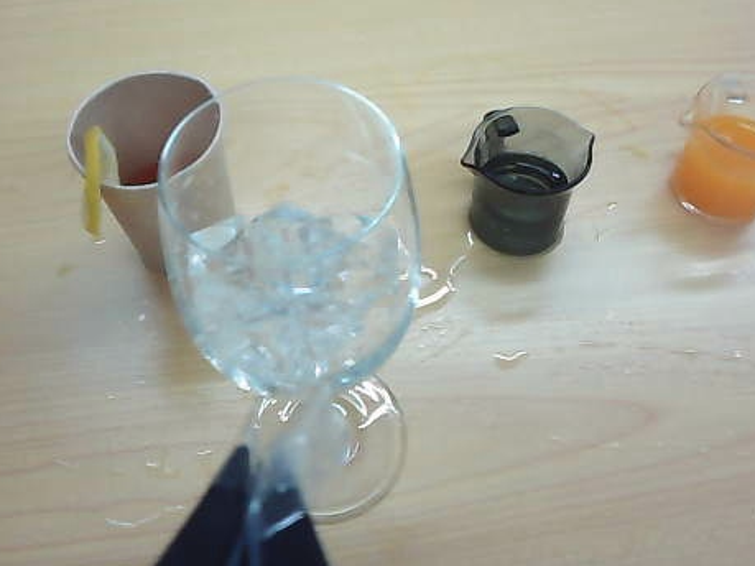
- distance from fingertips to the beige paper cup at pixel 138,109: 31 cm.
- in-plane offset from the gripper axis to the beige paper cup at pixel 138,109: 9 cm to the left, 8 cm down.
